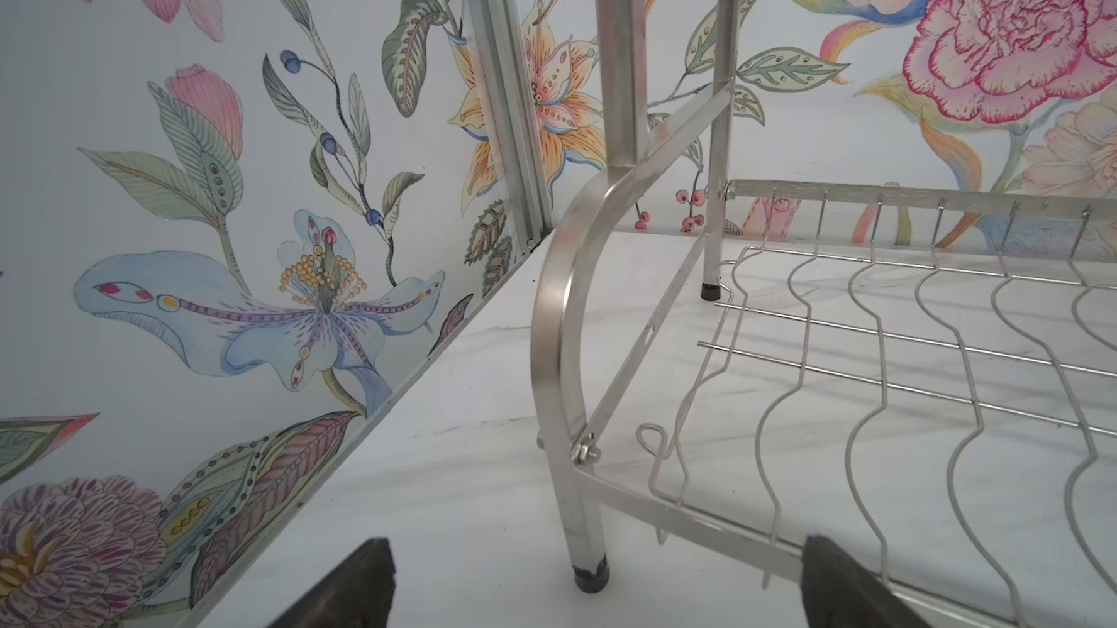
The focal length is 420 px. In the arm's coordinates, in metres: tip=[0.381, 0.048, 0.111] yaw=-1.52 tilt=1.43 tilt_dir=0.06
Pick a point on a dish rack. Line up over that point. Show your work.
Dish rack: pixel (1046, 385)
Where the gripper would land: below the image
Gap right in the image ~ 0.258 m
Gap up in the image ~ 0.133 m
Image right, in the arm's axes = (cos(yaw), sin(yaw)) = (cos(-1.52), sin(-1.52)) = (0.051, -0.999)
Image up, in the arm's axes = (-sin(yaw), cos(yaw)) = (0.999, 0.051)
Move = gap right * image right + gap up * image up = 0.258 * (0.051, -0.999) + 0.133 * (0.999, 0.051) = (0.146, -0.251) m
Target = tip + move = (0.381, 0.048) + (0.146, -0.251) = (0.527, -0.203) m
Distance to move = sqrt(0.146**2 + (-0.251)**2) = 0.290 m
Lined up already (within 0.02 m)? 0.290 >= 0.02, so no
